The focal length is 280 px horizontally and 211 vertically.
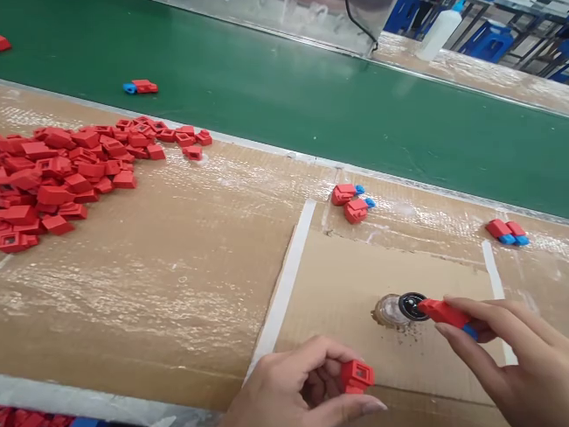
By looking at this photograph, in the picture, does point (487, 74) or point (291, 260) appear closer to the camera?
point (291, 260)

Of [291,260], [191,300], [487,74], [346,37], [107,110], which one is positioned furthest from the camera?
[487,74]

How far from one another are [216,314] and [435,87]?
90.8 centimetres

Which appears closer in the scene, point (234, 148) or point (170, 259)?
point (170, 259)

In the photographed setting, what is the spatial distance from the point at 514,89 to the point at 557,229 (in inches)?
30.42

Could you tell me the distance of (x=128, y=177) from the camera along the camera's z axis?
13.69 inches

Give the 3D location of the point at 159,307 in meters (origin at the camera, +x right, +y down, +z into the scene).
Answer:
(-0.118, 0.118, 0.274)

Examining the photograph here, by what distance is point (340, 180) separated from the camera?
426 mm

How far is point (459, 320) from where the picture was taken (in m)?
0.229

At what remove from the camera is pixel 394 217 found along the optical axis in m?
0.399

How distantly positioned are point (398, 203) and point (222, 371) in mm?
349

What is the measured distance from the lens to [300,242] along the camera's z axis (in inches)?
13.38

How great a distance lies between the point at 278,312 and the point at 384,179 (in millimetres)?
313

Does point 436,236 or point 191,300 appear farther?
point 436,236

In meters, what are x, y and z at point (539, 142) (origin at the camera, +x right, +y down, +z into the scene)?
(0.647, -0.237, 0.664)

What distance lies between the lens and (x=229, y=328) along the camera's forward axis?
0.272 metres

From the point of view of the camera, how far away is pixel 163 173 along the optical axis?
37.8 cm

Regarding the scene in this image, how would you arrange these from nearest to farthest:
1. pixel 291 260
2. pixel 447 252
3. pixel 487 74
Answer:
pixel 291 260
pixel 447 252
pixel 487 74

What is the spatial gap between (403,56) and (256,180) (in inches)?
35.06

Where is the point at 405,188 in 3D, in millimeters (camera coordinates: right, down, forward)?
(199, -55, 445)

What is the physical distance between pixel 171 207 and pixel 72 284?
0.445ft

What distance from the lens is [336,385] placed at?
229 millimetres

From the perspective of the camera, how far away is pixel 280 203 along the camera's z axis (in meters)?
0.374
